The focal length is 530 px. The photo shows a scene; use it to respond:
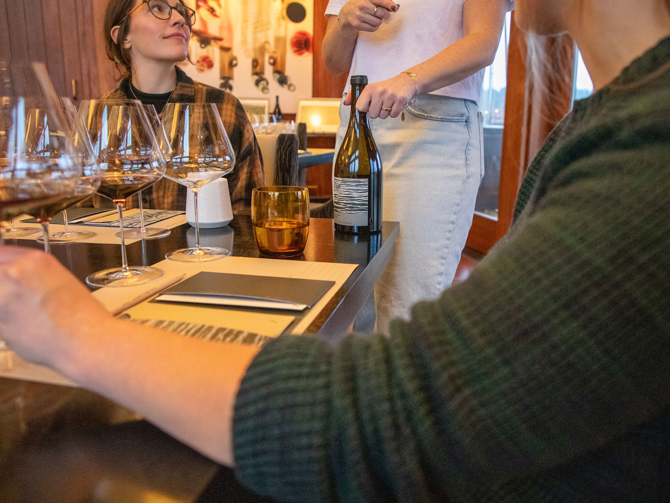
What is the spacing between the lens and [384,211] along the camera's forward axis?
1443 millimetres

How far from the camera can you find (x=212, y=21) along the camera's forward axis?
198 inches

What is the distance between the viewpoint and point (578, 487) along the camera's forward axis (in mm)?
424

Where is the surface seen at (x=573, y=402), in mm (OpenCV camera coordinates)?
(166, 105, 362)

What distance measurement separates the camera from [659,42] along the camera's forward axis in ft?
1.49

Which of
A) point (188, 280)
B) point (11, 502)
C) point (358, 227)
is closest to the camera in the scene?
point (11, 502)

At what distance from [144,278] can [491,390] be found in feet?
1.84

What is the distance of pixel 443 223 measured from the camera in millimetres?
1399

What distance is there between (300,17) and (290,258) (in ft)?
15.5

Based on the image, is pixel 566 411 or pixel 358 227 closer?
pixel 566 411

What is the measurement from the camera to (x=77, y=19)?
5012 millimetres

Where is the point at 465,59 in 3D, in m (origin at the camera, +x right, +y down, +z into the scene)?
(0.32, -0.47, 1.28)

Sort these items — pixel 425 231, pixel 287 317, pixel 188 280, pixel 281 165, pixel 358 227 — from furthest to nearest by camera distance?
pixel 281 165 → pixel 425 231 → pixel 358 227 → pixel 188 280 → pixel 287 317

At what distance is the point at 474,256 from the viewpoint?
147 inches

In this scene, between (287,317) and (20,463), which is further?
(287,317)

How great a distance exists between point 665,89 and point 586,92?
8.87 ft

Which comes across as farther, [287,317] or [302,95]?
[302,95]

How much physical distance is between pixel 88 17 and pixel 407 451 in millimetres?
5694

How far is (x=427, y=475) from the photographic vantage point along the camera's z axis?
0.39 metres

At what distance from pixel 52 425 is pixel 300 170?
9.26 ft

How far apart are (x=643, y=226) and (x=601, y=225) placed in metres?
0.03

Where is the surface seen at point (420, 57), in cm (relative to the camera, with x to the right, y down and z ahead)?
(23, -52, 141)

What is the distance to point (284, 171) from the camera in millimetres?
2386
